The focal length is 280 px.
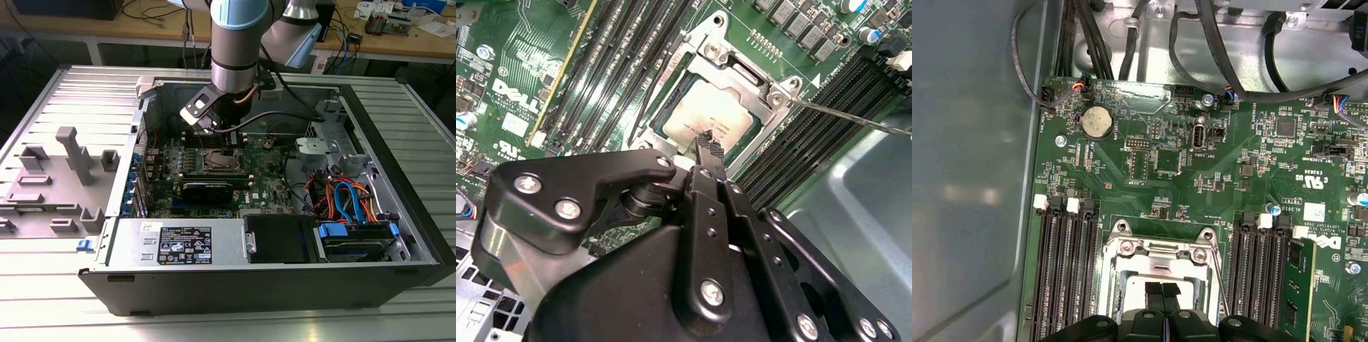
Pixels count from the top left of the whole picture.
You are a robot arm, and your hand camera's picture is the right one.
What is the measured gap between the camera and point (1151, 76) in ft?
0.661

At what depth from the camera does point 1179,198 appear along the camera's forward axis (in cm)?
18.4

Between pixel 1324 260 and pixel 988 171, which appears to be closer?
pixel 988 171

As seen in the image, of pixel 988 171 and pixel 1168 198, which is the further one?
pixel 1168 198

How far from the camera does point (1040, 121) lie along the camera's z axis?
0.623 feet

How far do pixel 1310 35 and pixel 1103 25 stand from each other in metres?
0.148

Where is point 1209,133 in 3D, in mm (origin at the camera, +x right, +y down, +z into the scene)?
(45, -27, 181)

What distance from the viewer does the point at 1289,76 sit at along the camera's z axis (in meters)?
0.195

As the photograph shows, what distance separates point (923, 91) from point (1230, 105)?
0.152 meters

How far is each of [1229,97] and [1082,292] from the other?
0.153 m

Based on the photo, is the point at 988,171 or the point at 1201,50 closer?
the point at 988,171

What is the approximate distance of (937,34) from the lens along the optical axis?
10.3 cm

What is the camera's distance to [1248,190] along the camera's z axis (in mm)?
182

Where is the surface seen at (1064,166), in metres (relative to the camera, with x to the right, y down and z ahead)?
(-0.049, -0.006, 0.188)

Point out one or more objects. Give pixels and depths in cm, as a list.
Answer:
- coin battery [1097,121]: 18.1 cm

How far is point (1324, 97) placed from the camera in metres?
0.170

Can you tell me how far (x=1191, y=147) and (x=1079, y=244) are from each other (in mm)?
95

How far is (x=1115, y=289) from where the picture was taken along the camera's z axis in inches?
7.12
